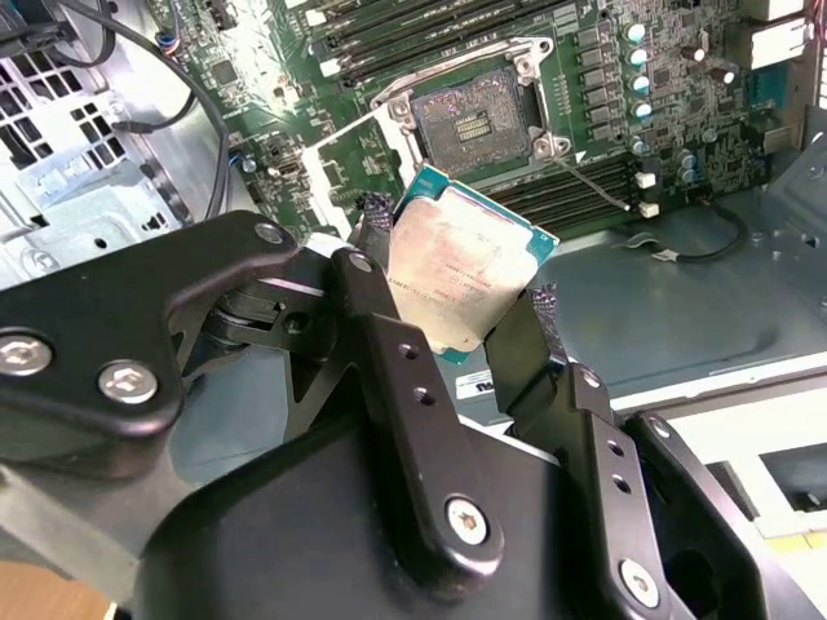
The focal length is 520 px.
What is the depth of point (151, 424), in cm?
6.0
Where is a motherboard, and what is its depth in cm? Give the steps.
Location: (544, 102)
Opposite edges: (226, 119), (779, 119)
Size in pixels = 779 − 226 = 553 px
Real size ≈ 30.9 cm
Depth = focal length × real size / size in pixels = 520 × 30.9 / 553 = 29.1 cm
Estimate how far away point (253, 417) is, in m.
0.293
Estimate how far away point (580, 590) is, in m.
0.066
